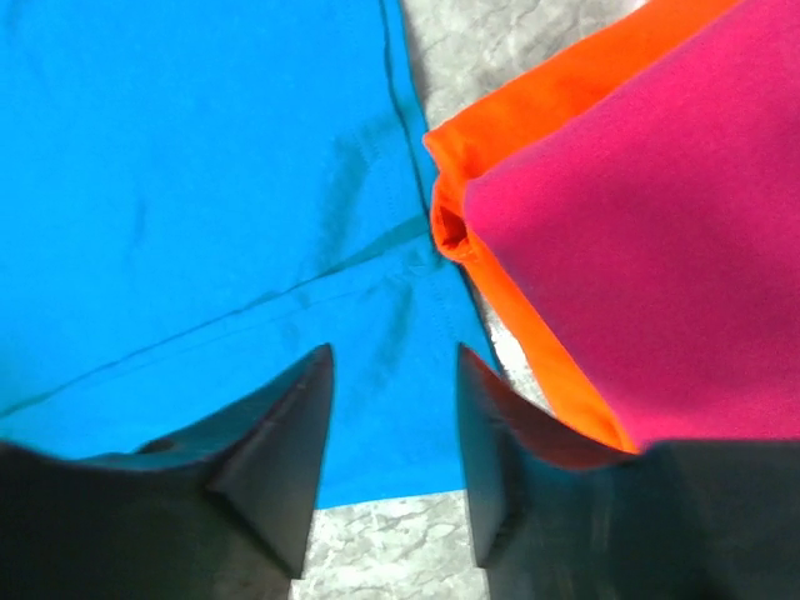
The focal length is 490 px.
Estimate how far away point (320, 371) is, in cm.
13.0
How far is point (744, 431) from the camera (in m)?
0.13
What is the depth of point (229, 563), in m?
0.07
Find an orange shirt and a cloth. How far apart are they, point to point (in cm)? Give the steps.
Orange shirt: pixel (534, 105), depth ~ 15.8 cm
Cloth: pixel (645, 225), depth ~ 11.8 cm
Offset in the image plane ~ 4.8 cm
Depth offset = 15.8 - 11.8 = 4.0 cm
Straight-line distance = sqrt(offset in the image plane**2 + depth offset**2) = sqrt(4.8**2 + 4.0**2) = 6.2 cm
